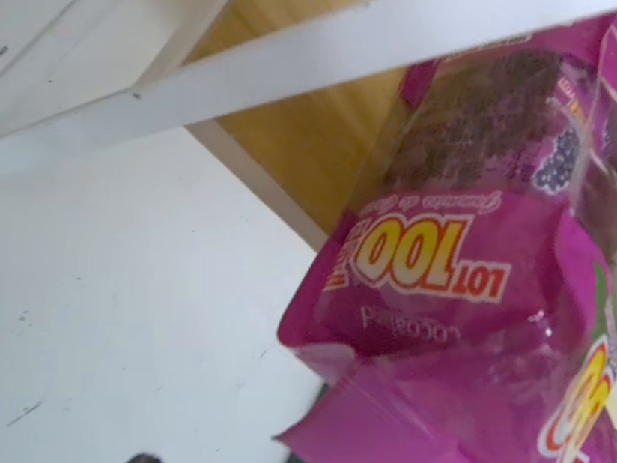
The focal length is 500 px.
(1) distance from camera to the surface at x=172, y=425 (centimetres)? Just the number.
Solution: 28.9
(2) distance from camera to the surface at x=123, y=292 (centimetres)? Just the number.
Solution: 27.7
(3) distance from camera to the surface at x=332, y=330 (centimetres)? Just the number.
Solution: 12.7
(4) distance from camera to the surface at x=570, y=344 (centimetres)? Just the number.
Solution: 9.8
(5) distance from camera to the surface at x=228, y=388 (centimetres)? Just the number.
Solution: 31.4
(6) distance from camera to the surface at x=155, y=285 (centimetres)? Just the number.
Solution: 28.7
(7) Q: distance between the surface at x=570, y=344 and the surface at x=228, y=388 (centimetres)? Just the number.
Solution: 24.5
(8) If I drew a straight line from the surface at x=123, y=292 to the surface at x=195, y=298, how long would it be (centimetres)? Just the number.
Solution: 3.9
